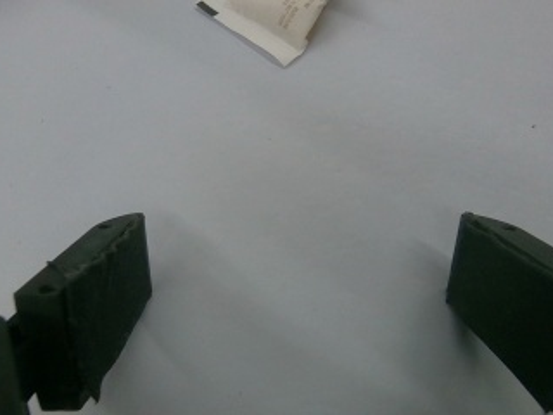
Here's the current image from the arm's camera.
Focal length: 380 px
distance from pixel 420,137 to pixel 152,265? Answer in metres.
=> Estimated: 0.093 meters.
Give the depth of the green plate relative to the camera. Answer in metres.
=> I can't tell, because I don't see any green plate.
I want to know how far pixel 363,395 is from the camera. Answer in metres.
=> 0.092 meters from the camera.
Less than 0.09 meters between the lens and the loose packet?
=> No.
